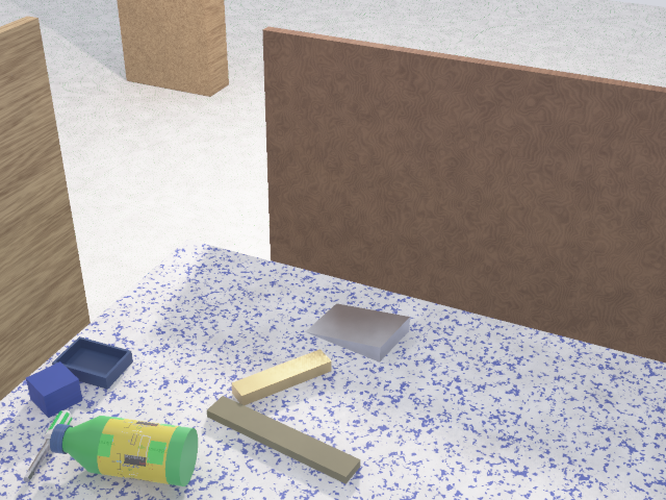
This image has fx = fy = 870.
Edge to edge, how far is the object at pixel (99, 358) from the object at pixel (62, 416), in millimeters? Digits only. 59
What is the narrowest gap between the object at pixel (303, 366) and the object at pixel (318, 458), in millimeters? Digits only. 7
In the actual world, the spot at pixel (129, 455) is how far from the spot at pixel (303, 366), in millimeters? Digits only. 247
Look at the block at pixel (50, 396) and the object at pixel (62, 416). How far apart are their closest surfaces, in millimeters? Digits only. 12
